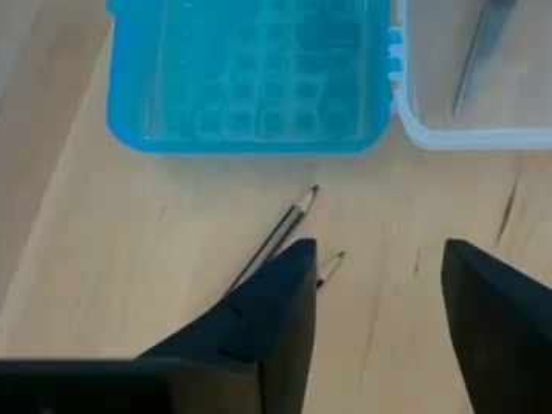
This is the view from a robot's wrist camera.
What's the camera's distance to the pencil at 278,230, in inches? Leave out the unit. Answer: 10.1
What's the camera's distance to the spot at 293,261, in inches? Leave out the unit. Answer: 3.8
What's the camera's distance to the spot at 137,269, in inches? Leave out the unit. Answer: 10.5
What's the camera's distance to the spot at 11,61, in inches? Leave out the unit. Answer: 12.0
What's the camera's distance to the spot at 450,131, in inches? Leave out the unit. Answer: 9.2
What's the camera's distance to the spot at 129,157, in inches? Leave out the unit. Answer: 11.0
